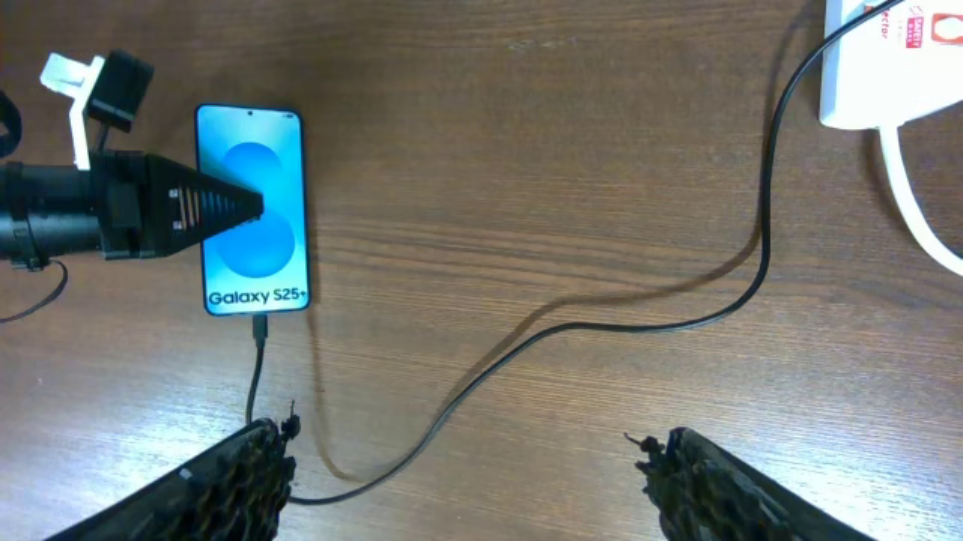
Operator: How far away along the pointing direction is the white adapter at (894, 60) from the gripper fingertips?
Options: 11cm | 23cm | 97cm | 47cm
Robot: 23cm
Operator: Does the hand have to go higher or lower in its camera image to point at the white adapter at (894, 60)?
Options: up | down
Robot: up
Operator: Which way should you move, and how far in each direction, so you point directly at the phone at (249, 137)?
Options: 18cm to the left and 1cm up | 18cm to the right and 1cm up
Robot: 18cm to the left and 1cm up
Operator: How far does the TCP still need to travel forward to reach the level of the phone?
Options: 32cm | 19cm
Robot: 32cm
